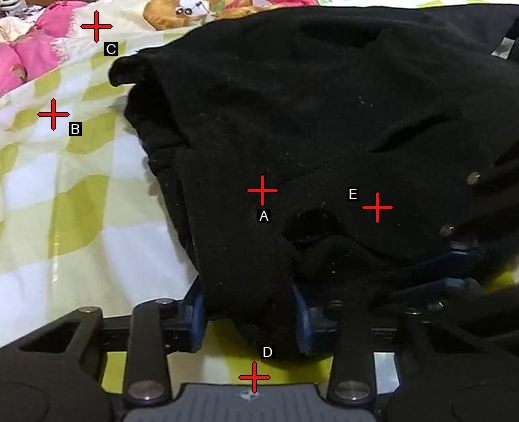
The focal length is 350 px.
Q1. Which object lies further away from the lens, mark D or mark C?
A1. Mark C, I'd say.

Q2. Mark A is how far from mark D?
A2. That's roughly 98 millimetres.

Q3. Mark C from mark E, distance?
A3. roughly 770 millimetres

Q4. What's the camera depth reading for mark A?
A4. It's about 192 millimetres away.

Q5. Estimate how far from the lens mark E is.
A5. Roughly 172 millimetres.

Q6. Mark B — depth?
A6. It's roughly 341 millimetres from the lens.

